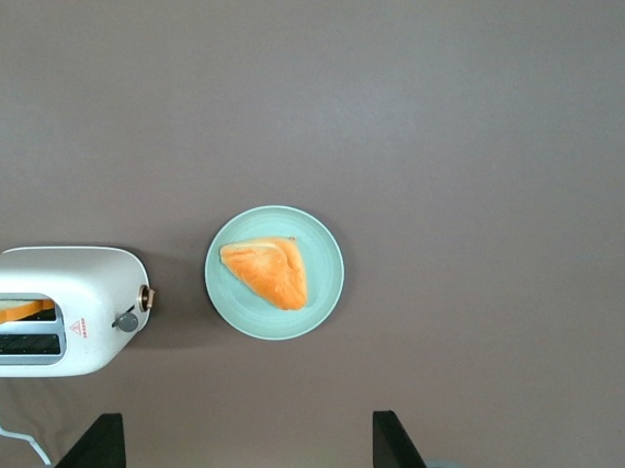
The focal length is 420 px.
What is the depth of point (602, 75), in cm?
57.0
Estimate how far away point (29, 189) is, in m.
0.606
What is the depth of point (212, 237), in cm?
62.1
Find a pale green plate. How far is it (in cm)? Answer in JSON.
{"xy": [241, 307], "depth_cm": 63.9}
